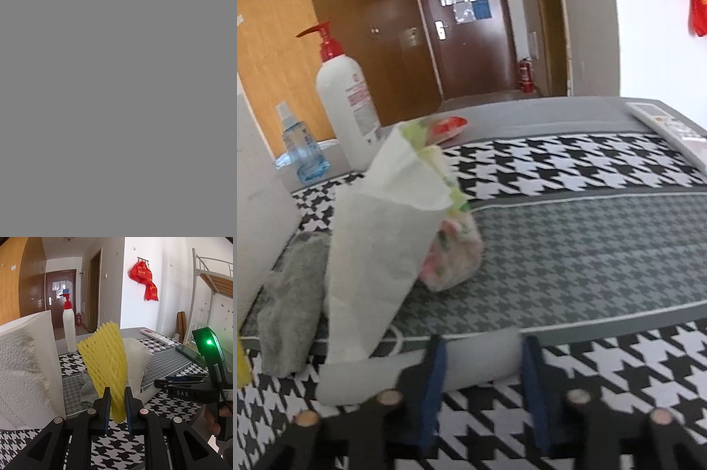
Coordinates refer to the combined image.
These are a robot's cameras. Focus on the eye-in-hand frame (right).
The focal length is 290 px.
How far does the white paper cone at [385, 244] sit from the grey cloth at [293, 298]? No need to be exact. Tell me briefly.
That's roughly 8 cm.

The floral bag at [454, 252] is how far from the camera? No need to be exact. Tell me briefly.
It's roughly 14 cm from the lens.

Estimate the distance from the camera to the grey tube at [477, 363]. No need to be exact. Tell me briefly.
About 11 cm.

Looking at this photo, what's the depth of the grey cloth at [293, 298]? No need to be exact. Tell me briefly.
Somewhere near 14 cm.

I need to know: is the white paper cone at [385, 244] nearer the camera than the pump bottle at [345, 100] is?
yes

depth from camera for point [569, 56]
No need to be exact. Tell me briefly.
It's about 157 cm away.

